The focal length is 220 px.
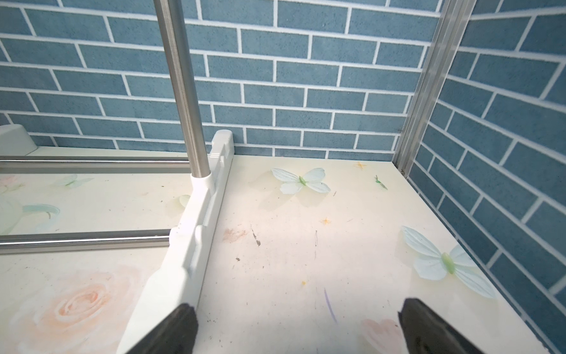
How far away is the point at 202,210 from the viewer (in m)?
0.257

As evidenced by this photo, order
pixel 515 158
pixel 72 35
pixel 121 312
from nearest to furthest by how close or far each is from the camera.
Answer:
1. pixel 121 312
2. pixel 515 158
3. pixel 72 35

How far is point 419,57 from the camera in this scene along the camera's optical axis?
40.6 cm

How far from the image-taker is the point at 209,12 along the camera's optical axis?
376mm

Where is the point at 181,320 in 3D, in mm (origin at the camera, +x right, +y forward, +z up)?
(-40, 86, -53)

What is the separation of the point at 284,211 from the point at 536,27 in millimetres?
407

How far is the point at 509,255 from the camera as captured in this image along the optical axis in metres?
0.278

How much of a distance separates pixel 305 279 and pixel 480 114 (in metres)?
0.377

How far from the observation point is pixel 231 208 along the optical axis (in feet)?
1.062

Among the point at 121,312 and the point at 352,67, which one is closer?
the point at 121,312

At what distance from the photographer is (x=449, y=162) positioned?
394 mm

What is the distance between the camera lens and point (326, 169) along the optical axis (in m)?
0.430

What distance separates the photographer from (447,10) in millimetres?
358

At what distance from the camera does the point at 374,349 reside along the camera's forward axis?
18.0 centimetres

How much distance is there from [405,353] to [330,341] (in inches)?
2.63

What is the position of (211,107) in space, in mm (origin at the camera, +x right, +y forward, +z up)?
(-142, 451, 130)

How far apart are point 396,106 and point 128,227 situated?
51.3 centimetres

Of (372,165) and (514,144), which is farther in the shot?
(372,165)

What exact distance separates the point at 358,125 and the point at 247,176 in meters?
0.264

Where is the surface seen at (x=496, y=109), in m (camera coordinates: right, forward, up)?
(0.328, 0.317, 0.096)

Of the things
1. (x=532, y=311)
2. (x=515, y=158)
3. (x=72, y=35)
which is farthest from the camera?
(x=72, y=35)

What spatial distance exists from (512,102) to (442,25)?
0.168 m

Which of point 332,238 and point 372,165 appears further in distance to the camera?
point 372,165
